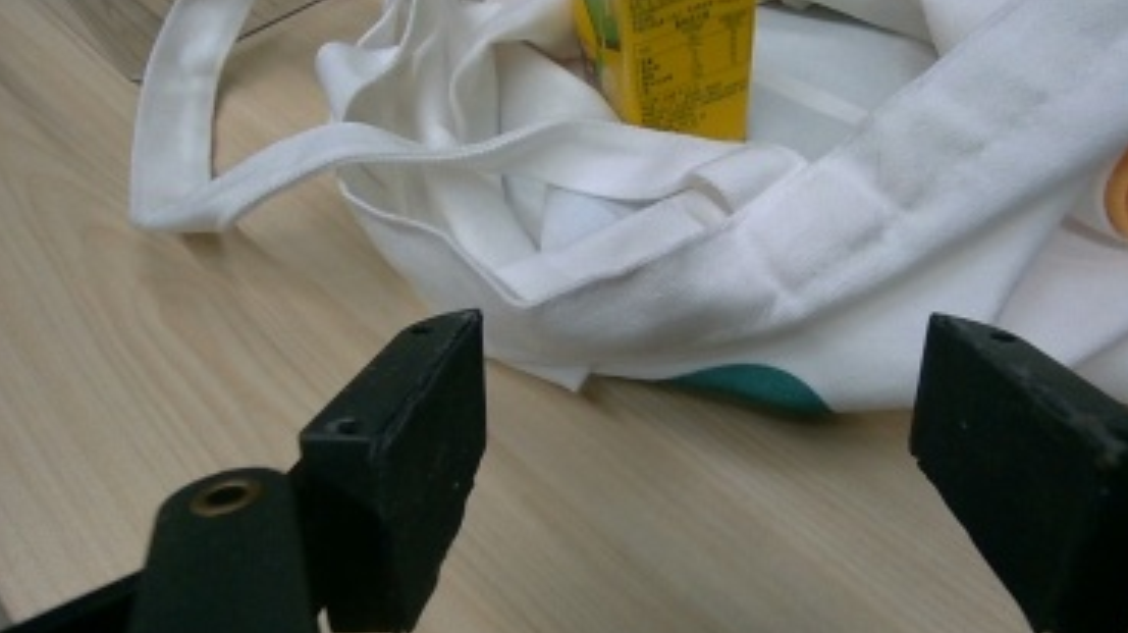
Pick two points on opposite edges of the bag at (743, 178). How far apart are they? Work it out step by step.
Real size ~ 29.8 cm
Edges: (132, 178), (1108, 178)
Size in the image = 1108 - 132 = 976 px
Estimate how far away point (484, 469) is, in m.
0.178
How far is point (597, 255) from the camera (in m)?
0.168
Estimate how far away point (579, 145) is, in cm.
19.8
